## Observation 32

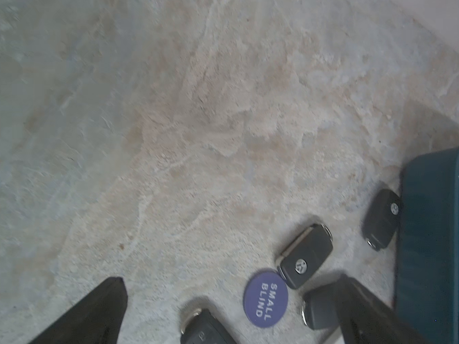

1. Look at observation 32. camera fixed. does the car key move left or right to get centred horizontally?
left
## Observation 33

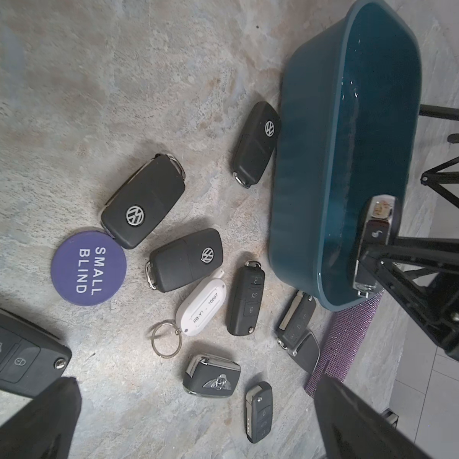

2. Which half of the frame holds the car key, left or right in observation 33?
right
